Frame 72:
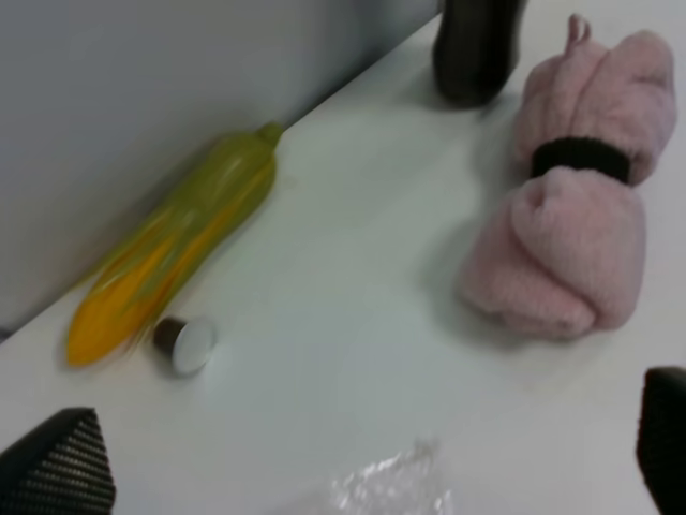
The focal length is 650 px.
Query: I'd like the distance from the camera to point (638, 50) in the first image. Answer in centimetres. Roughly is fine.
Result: 43cm.
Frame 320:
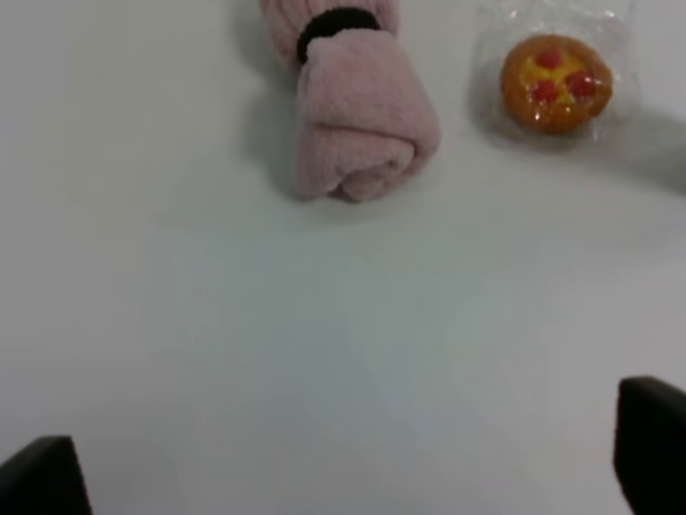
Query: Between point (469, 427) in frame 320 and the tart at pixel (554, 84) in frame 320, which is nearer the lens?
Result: Point (469, 427) in frame 320, by the look of it.
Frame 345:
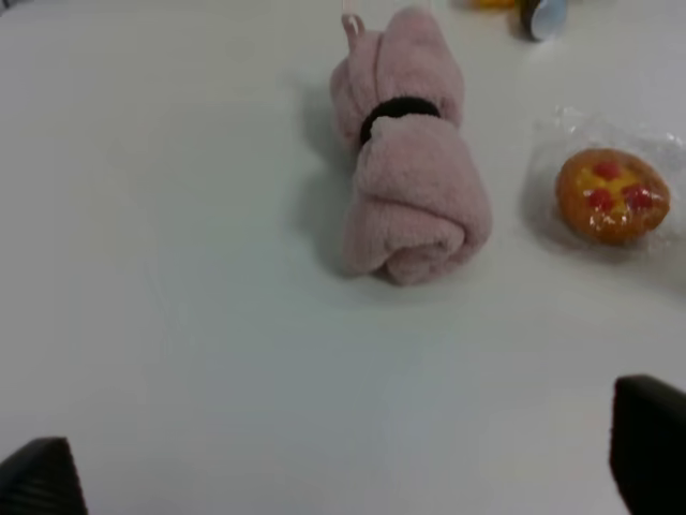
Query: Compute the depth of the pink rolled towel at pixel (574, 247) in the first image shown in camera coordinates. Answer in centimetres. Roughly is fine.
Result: Roughly 36cm.
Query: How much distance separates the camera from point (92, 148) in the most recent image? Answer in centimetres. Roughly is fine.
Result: Its depth is about 51cm.
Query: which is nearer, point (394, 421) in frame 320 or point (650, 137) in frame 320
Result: Point (394, 421) in frame 320 is nearer.
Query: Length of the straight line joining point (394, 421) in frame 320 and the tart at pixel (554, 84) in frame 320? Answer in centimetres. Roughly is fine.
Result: About 24cm.
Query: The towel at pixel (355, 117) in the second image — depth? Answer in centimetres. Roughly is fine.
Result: I'd say 37cm.
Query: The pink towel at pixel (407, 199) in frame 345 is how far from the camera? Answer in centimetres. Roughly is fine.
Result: 38cm, roughly.
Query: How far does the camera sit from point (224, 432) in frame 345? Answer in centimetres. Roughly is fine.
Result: Roughly 37cm from the viewpoint.
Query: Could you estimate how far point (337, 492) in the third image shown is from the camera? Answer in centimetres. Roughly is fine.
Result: It's 35cm away.
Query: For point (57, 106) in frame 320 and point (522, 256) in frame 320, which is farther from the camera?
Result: The farther one is point (57, 106) in frame 320.
